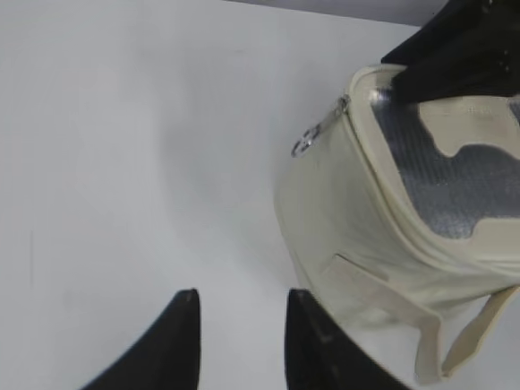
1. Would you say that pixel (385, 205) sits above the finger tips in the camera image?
yes
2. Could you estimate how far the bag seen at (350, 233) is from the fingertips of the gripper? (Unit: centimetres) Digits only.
17
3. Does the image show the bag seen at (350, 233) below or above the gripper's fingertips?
above
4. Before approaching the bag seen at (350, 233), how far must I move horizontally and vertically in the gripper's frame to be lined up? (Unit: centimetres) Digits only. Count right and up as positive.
7, -4
